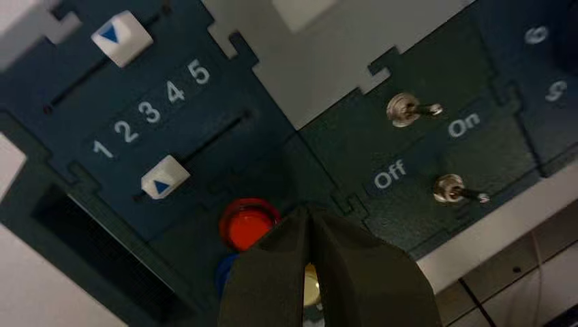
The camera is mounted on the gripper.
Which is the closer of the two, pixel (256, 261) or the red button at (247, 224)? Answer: pixel (256, 261)
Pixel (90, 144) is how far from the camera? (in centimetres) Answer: roughly 14.1 cm
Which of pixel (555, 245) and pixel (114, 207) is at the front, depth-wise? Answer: pixel (114, 207)
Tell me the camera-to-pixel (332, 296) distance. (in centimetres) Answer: roughly 10.2 cm
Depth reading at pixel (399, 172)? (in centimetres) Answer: roughly 16.2 cm
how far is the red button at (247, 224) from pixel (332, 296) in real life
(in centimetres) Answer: roughly 6.4 cm
